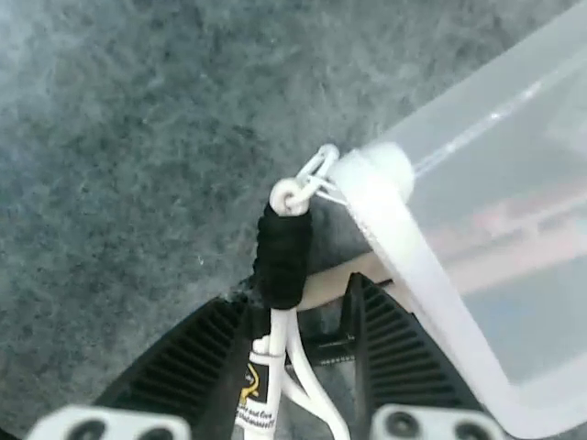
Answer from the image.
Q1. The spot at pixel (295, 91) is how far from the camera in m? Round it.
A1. Its depth is about 0.14 m.

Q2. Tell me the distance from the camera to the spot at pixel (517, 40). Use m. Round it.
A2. I'd estimate 0.14 m.

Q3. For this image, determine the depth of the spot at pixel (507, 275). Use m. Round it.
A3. It's about 0.15 m away.

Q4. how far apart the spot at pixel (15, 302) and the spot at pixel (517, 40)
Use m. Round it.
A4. Around 0.20 m.

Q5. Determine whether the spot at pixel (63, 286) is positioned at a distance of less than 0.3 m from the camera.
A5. Yes.

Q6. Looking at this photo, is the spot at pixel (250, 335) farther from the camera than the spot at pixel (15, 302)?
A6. No.

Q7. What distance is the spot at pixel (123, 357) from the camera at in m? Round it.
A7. About 0.16 m.

